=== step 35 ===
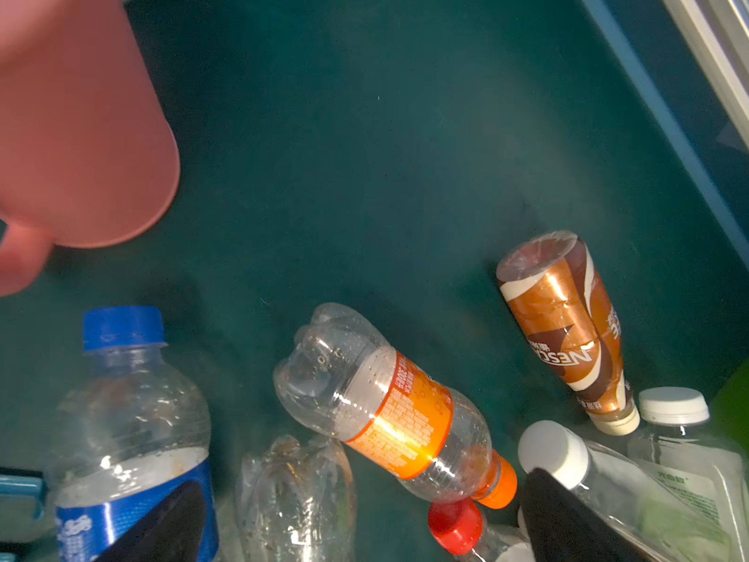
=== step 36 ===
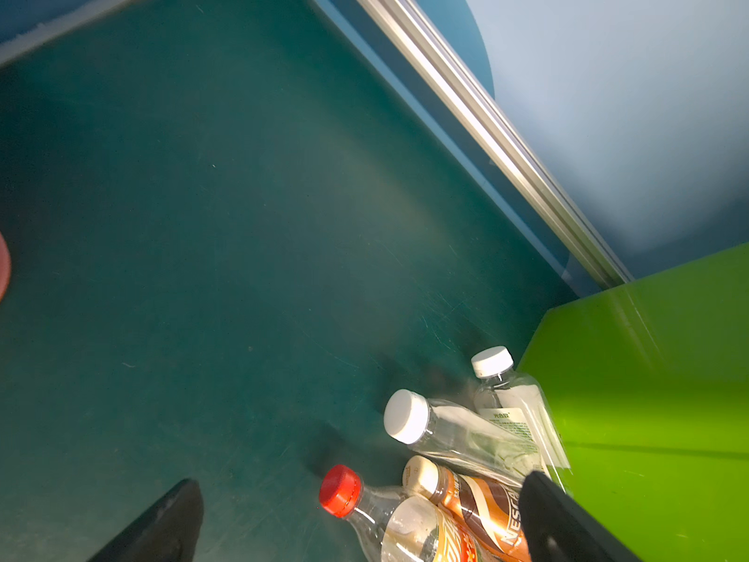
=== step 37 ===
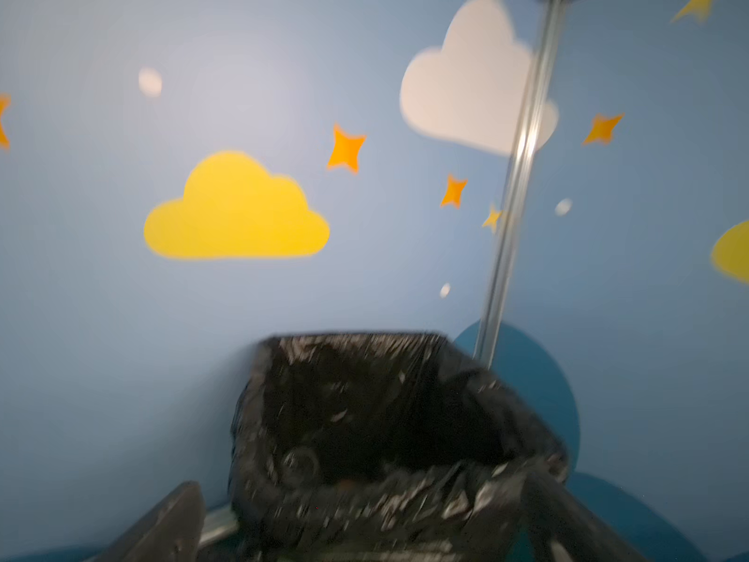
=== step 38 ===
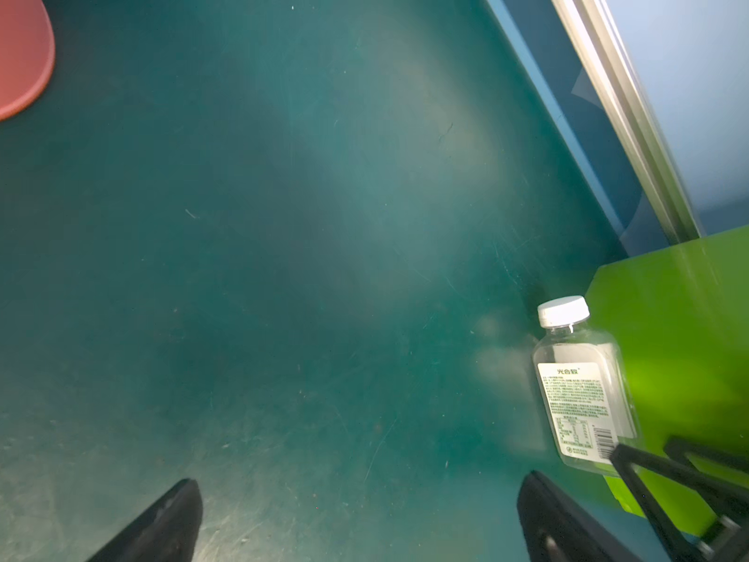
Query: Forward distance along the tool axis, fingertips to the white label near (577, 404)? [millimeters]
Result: 154 mm or so.
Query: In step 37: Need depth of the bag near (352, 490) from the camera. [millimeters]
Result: Approximately 225 mm.
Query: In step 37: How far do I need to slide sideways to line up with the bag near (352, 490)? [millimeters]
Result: Roughly 1 mm to the left.
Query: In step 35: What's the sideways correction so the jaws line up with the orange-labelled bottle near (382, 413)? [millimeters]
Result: Estimate: 15 mm to the right.
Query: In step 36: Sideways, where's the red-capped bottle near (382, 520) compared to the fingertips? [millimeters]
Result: 21 mm to the right.
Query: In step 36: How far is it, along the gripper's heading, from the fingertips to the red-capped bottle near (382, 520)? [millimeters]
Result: 78 mm in the pointing direction.
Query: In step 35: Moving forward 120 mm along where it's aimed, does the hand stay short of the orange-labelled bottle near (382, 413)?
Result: Nope
